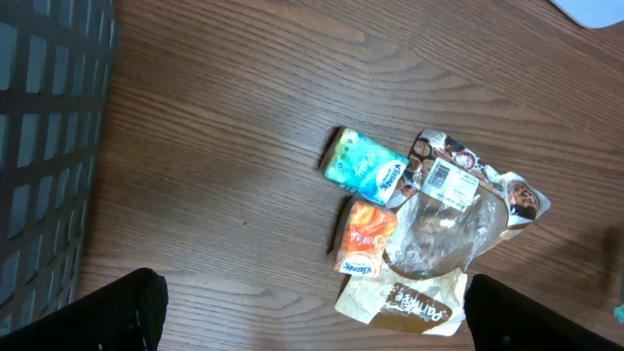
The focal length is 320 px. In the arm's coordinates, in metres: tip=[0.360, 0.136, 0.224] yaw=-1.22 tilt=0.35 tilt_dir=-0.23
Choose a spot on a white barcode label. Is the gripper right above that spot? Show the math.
White barcode label: pixel (451, 184)
Going straight down, the gripper lands at: (268, 172)
Error right in the picture: about 0.186 m
Error up in the picture: about -0.013 m
Picture right, in the arm's axes = (cos(yaw), sin(yaw)) = (cos(-1.22), sin(-1.22)) = (0.344, -0.939)
Picture up, in the arm's axes = (-sin(yaw), cos(yaw)) = (0.939, 0.344)
Move = error right * picture right + error up * picture up = 0.186 * (0.344, -0.939) + (-0.013) * (0.939, 0.344) = (0.052, -0.179) m
Target = tip + move = (0.360, 0.136) + (0.052, -0.179) = (0.412, -0.043) m
Distance to move = sqrt(0.052^2 + (-0.179)^2) = 0.186 m
Lined up (within 0.02 m)? 0.186 >= 0.02, so no
